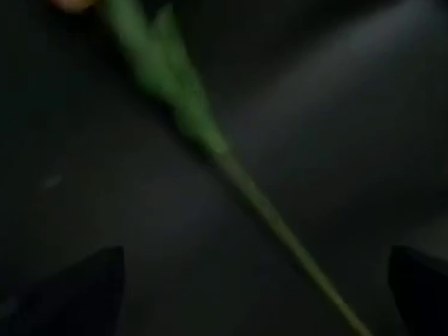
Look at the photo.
**Question:** Lateral offset, tool tip to the tulip stem @ (195,132)? Round it.
**Answer:** left 0.03 metres

**Question:** how far do the fingers have to go forward to get to the tulip stem @ (195,132)
Round it.
**Answer:** about 0.14 metres

**Question:** In the picture from the camera on the wrist, what's the up/down difference between the tulip stem @ (195,132) and the gripper's direction line? Round it.
**Answer:** up 0.01 metres

